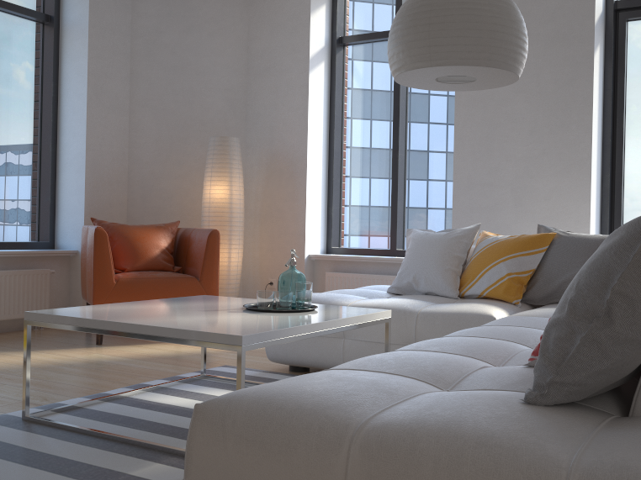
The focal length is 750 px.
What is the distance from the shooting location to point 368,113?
21.2ft

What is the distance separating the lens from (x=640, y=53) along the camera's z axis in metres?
5.29

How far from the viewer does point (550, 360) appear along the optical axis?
156 centimetres

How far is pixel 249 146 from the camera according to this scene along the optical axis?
6549mm

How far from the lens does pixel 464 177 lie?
5499 millimetres

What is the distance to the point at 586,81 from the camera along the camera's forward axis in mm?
5040

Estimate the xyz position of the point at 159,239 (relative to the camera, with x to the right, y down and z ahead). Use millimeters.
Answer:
(-1190, -7, 5546)

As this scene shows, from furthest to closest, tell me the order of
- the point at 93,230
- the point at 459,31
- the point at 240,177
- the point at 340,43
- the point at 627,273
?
the point at 340,43
the point at 240,177
the point at 93,230
the point at 459,31
the point at 627,273

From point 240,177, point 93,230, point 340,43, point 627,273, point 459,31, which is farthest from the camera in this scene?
point 340,43

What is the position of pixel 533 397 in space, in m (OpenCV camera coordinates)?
(0.44, 0.33, 1.54)

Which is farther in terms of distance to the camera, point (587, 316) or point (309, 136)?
point (309, 136)

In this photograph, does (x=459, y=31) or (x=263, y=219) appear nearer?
(x=459, y=31)

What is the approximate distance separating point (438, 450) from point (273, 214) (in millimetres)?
5118

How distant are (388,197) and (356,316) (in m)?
3.37

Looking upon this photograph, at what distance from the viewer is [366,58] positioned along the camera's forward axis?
647 cm

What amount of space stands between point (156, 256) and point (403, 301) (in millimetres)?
2220

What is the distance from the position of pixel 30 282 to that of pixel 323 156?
8.39ft

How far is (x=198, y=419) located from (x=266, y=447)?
0.19 metres

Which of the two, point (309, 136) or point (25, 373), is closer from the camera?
point (25, 373)

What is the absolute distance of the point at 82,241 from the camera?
217 inches

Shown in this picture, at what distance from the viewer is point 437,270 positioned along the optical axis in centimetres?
430

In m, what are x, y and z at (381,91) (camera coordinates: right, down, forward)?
(0.52, -1.28, 6.39)

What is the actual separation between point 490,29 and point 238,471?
207 centimetres
